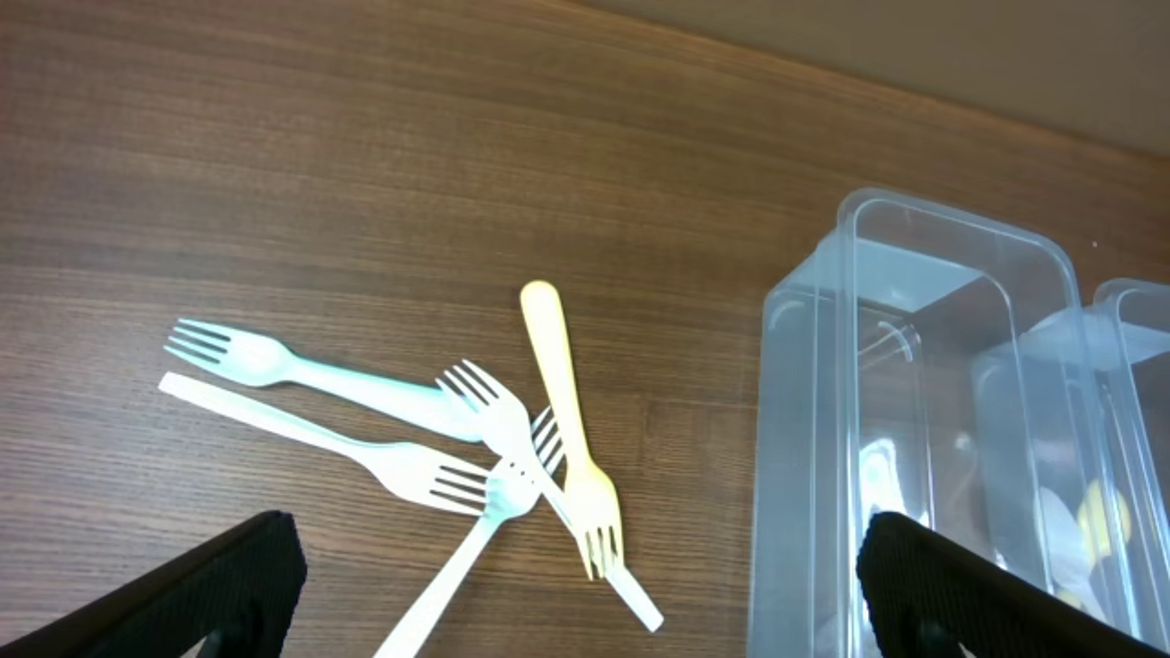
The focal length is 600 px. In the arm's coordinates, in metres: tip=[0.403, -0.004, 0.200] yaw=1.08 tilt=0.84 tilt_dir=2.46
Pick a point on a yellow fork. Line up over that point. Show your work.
Yellow fork: at (560, 412)
Where the gripper would land: (493, 549)
Error right in the picture ~ 0.031 m
Error up in the picture ~ 0.069 m
Picture right, in the arm's axes = (cos(yaw), sin(yaw)) = (cos(1.08), sin(1.08)) = (0.471, 0.882)
Picture up, in the arm's axes = (-sin(yaw), cos(yaw)) = (-0.882, 0.471)
Move = error right * picture right + error up * picture up = 0.031 * (0.471, 0.882) + 0.069 * (-0.882, 0.471) = (-0.046, 0.060) m
Target = tip + move = (0.403, -0.004) + (-0.046, 0.060) = (0.357, 0.056) m
Length of the move = sqrt((-0.046)**2 + 0.060**2) = 0.076 m
Already lined up (within 0.02 m)? 0.076 >= 0.02, so no
